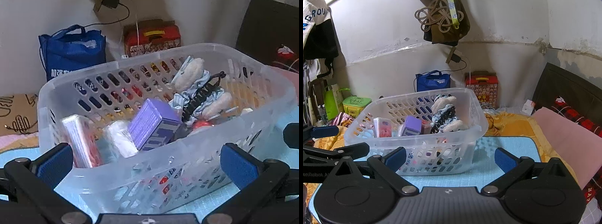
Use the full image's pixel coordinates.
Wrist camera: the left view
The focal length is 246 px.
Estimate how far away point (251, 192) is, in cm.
7.1
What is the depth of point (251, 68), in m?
0.32
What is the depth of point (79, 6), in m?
0.94
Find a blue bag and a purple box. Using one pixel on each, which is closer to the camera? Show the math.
Blue bag: at (72, 54), depth ≈ 87.9 cm
Purple box: at (154, 125), depth ≈ 28.0 cm
Compare the depths: 28.0 < 87.9
Closer: purple box
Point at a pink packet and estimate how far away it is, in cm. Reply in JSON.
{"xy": [80, 143], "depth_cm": 27.7}
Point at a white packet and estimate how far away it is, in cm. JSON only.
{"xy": [118, 141], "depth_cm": 31.8}
